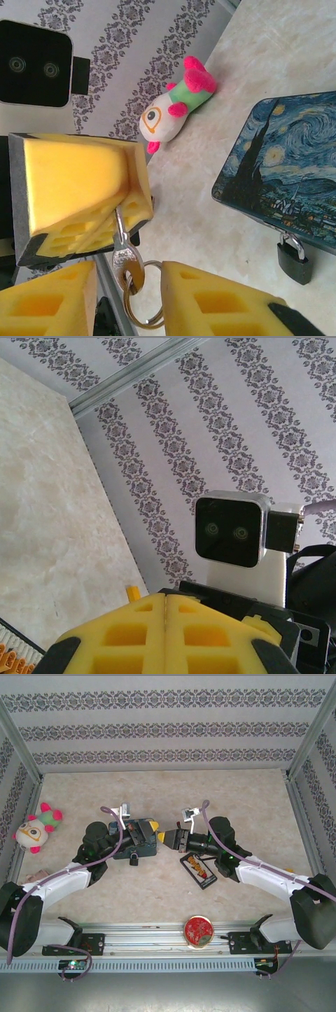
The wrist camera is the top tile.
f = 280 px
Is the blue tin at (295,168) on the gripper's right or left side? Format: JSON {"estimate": "right"}
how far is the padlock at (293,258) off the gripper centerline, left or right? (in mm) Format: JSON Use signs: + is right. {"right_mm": 152}
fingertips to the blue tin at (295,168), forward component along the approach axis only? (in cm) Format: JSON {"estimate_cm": 14.5}
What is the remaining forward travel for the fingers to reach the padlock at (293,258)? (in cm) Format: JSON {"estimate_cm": 12.0}
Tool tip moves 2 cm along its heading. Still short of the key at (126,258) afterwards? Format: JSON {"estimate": false}
